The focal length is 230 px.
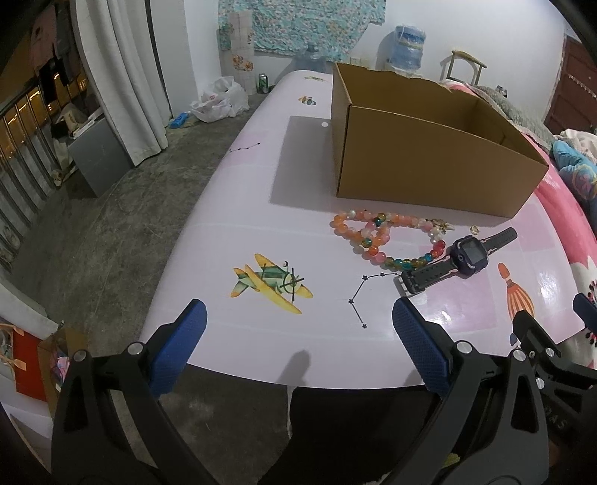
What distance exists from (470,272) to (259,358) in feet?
0.709

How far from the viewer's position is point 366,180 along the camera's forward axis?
0.751 feet

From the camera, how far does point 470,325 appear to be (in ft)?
0.549

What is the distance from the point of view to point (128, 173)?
3.546ft

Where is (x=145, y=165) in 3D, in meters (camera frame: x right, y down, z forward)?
(-0.937, -0.434, 1.109)

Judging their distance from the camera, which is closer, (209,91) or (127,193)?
(127,193)

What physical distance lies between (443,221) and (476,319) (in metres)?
0.124

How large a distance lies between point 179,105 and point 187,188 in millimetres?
968

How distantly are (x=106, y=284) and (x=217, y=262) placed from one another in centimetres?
87.4

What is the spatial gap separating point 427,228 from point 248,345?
224 mm

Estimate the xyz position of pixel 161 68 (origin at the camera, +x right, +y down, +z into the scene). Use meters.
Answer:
(-1.015, -1.232, 1.095)

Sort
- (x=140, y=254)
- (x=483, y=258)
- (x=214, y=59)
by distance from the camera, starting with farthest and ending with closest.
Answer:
(x=214, y=59) > (x=140, y=254) > (x=483, y=258)

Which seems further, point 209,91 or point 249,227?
point 209,91

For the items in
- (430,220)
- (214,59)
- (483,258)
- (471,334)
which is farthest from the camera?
(214,59)

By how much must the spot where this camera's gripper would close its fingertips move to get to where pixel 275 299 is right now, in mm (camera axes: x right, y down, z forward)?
(-21, 18, 61)

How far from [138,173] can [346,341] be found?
4.657 feet

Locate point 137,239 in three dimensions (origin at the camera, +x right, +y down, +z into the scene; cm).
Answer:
(-70.0, 1.0, 80.8)

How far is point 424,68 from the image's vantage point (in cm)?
141.2

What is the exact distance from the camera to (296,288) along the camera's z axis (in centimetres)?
19.7

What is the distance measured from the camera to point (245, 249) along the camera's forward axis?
22.0cm

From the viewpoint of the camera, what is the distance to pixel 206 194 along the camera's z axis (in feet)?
0.875

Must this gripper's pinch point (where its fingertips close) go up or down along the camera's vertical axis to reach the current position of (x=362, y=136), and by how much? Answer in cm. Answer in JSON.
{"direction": "up", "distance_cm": 12.3}

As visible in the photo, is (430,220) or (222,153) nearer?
(430,220)

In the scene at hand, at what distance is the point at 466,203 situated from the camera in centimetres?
23.3

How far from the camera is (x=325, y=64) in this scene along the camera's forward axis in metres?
1.520

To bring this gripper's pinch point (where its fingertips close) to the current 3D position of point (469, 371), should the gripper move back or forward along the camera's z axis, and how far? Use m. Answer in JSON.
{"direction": "back", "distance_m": 0.082}

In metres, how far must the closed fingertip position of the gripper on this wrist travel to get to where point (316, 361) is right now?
0.070
